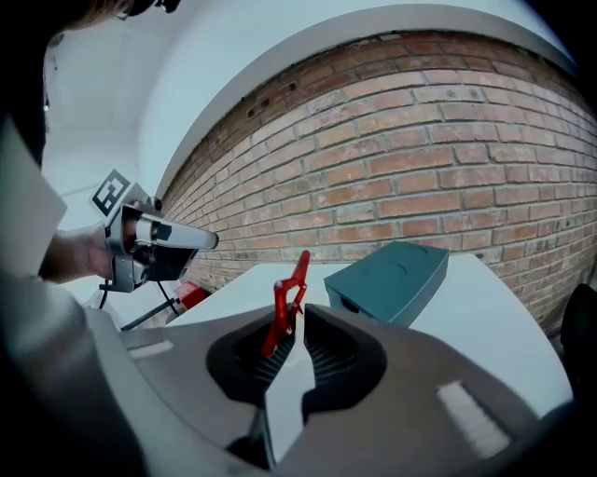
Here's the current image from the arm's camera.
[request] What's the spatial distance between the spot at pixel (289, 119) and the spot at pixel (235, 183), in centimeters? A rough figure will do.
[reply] 35 centimeters
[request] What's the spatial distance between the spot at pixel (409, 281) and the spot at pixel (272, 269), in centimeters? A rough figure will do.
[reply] 46 centimeters
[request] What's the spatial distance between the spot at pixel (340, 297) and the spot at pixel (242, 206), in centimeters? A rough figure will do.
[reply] 55 centimeters
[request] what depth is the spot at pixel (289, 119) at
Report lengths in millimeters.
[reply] 383 millimeters
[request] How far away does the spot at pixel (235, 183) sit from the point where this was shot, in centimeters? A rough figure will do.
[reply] 57 centimeters
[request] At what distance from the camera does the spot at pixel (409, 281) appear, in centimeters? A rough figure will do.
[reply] 19 centimeters
